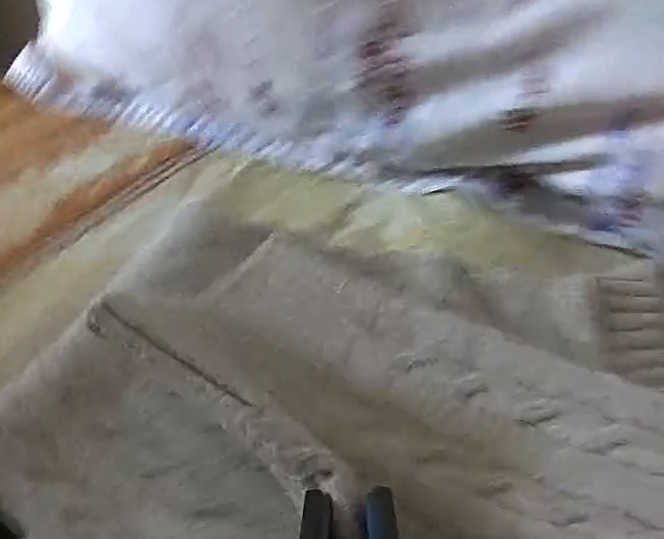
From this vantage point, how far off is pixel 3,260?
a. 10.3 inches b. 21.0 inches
a
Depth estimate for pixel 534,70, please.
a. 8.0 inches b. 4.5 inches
a
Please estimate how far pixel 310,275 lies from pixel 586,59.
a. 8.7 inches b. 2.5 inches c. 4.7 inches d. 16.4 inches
c
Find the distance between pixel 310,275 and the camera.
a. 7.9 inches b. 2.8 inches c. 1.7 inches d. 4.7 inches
a
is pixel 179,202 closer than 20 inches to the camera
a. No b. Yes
b
